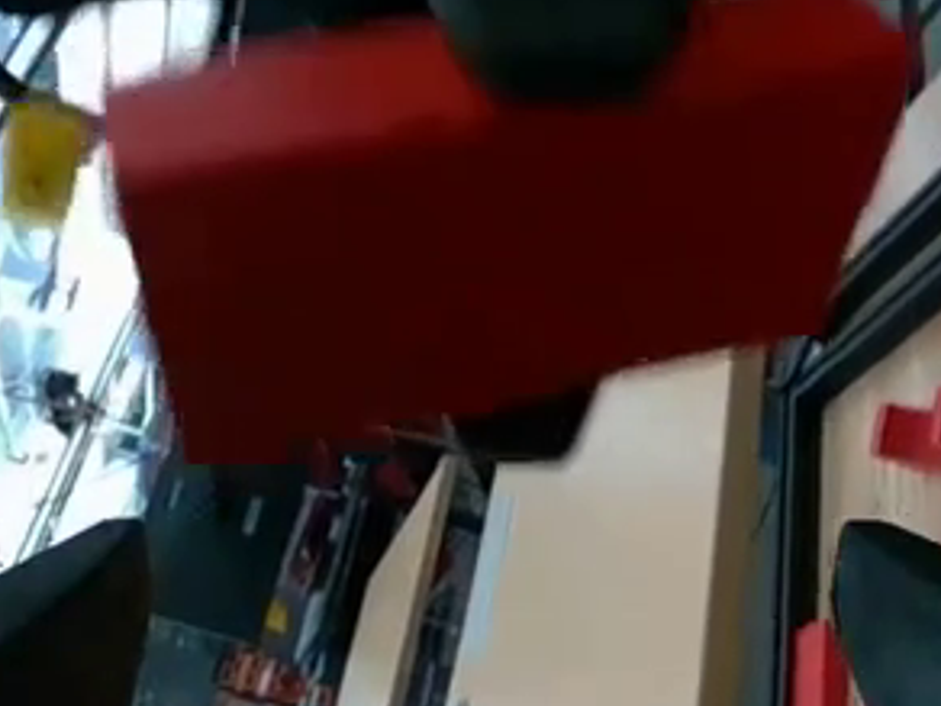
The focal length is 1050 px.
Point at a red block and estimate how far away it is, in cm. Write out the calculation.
Position in the image: (423, 249)
Edge pixels: (142, 277), (900, 111)
Span in the image = sqrt((900 - 142)^2 + (277 - 111)^2) = 776 px
Physical span ≈ 5.8 cm
Depth = focal length * physical span / span in the image = 1050 * 5.8 / 776 = 7.8 cm
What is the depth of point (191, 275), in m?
0.075
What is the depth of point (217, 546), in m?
2.915
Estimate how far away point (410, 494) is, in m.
3.041
